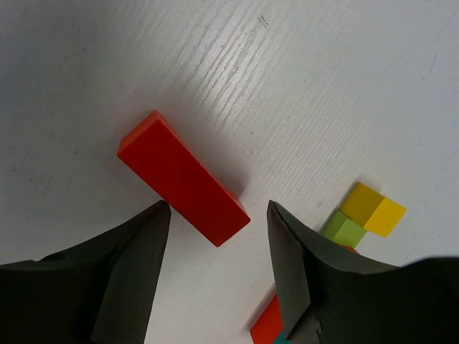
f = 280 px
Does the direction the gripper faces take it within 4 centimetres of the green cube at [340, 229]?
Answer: nope
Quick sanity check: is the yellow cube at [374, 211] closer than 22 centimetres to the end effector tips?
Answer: yep
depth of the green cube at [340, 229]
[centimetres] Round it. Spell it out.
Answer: nineteen centimetres
